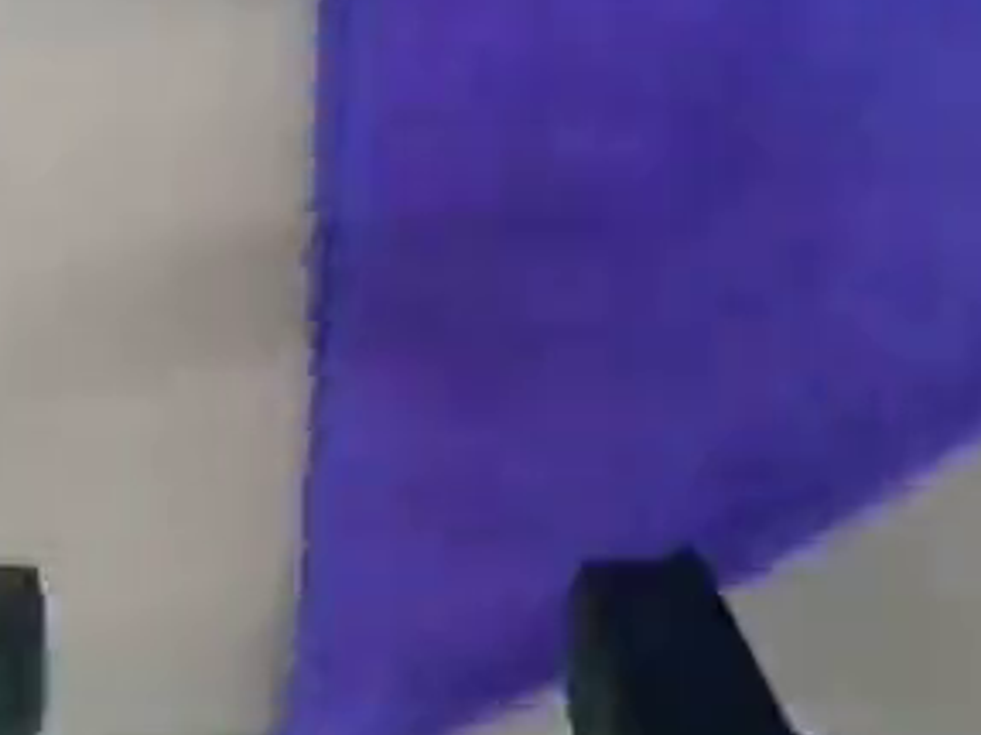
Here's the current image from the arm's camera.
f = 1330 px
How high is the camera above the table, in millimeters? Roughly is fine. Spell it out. two hundred sixty-three millimetres
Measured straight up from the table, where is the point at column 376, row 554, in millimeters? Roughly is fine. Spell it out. zero millimetres
